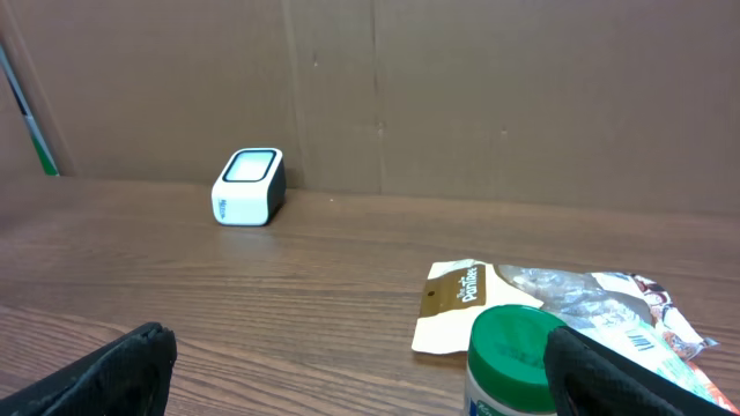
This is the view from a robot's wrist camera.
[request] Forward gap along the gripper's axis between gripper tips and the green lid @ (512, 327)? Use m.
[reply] 0.112 m
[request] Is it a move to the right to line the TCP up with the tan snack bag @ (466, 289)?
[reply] yes
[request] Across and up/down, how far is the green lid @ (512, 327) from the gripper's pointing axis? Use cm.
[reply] 9.1 cm to the right, 9.6 cm down
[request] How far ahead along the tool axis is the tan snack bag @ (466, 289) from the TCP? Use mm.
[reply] 216 mm
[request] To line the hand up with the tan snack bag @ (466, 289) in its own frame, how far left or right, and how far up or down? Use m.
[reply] 0.092 m to the right, 0.145 m down
